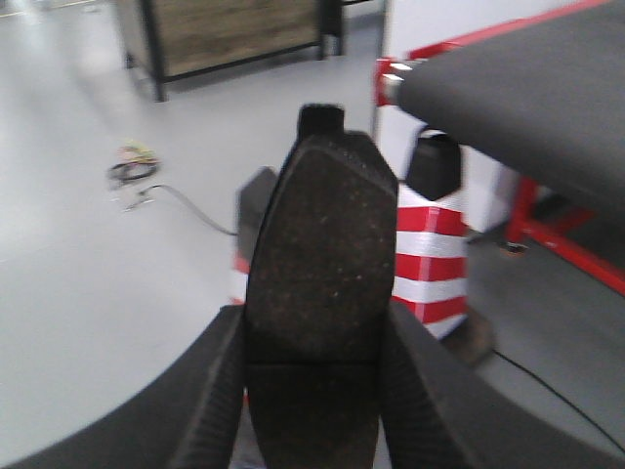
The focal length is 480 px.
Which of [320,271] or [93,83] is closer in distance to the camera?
[320,271]

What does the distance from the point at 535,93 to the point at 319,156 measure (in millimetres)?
767

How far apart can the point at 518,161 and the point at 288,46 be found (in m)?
2.579

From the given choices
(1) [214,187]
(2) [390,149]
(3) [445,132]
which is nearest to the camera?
(3) [445,132]

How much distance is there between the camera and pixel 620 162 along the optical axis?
58.9cm

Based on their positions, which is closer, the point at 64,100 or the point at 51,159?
the point at 51,159

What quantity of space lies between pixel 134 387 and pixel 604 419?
1200 millimetres

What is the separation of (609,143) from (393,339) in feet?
2.133

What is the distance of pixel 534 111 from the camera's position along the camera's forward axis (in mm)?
736

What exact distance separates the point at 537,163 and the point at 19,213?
1.910 metres

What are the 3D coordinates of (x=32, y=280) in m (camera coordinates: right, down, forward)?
(-0.926, 0.206, 1.616)

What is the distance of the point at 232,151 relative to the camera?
2283 mm

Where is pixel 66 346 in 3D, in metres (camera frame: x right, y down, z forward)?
(-0.705, 0.367, 1.401)

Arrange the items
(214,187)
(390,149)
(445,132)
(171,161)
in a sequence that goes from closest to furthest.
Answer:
1. (445,132)
2. (390,149)
3. (214,187)
4. (171,161)

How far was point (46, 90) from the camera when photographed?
2.897 metres

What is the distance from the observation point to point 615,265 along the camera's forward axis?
1564 millimetres

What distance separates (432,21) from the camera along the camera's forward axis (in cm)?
145.0

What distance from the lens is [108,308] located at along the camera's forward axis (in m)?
1.514

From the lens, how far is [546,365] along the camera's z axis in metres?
1.333

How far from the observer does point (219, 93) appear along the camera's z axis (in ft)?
9.277

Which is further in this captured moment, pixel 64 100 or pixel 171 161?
pixel 64 100

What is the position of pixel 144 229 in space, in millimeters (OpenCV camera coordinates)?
(-632, 38, 1824)

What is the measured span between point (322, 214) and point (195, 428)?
0.188ft
